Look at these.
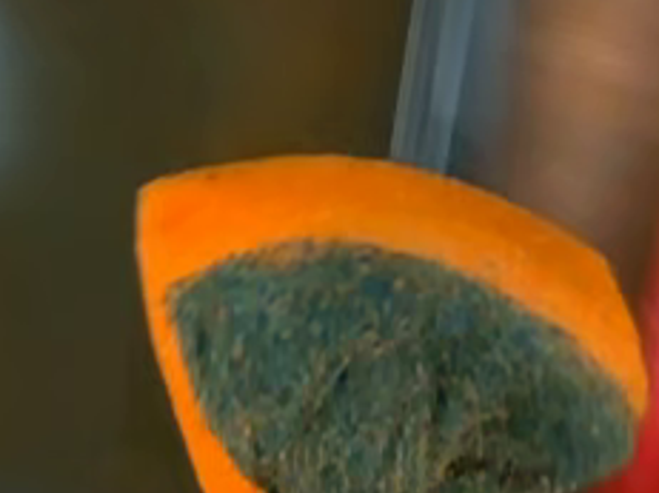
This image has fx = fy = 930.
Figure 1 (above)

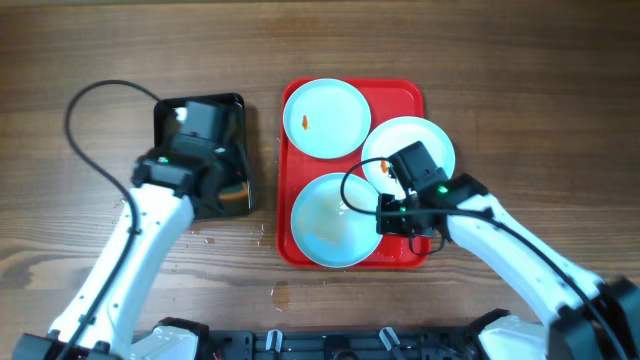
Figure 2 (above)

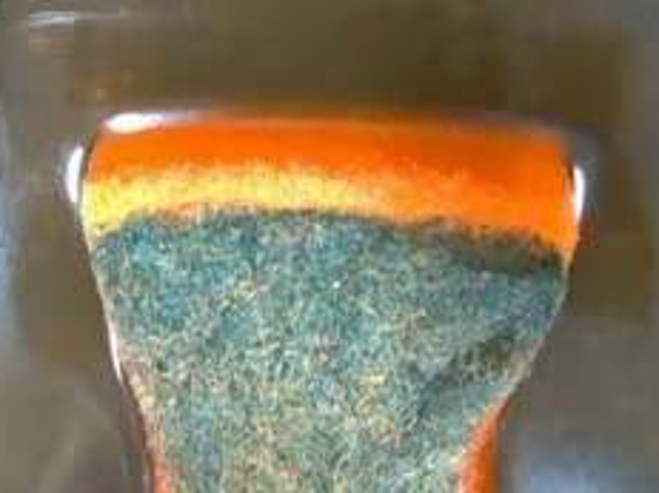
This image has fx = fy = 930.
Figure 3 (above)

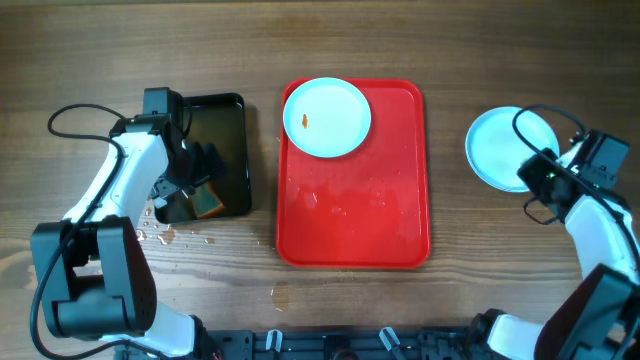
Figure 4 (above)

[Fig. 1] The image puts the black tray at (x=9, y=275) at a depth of 22 centimetres.
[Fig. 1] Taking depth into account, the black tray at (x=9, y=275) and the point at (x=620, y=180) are 15 centimetres apart.
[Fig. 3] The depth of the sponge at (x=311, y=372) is 10 centimetres.
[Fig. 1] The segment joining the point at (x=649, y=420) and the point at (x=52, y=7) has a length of 18 centimetres.
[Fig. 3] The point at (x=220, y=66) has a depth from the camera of 11 centimetres.
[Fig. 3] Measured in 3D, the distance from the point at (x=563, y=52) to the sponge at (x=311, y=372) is 5 centimetres.
